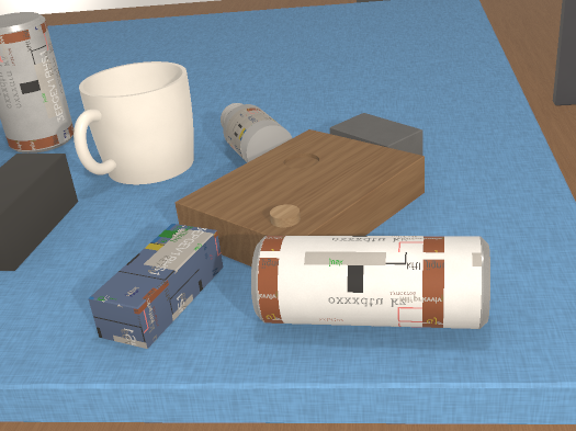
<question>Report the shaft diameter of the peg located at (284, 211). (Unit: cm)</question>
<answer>2.0</answer>
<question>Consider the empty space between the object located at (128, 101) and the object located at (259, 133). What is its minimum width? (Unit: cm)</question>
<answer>2.6</answer>
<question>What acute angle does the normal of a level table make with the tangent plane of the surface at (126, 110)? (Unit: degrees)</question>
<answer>1</answer>
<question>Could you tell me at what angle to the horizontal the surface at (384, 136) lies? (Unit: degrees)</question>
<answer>0</answer>
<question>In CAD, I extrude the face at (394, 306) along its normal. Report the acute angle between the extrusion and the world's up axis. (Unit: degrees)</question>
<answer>89</answer>
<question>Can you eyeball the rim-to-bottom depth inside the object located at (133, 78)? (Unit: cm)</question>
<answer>7.5</answer>
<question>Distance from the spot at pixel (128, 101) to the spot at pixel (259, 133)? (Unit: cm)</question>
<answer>10.9</answer>
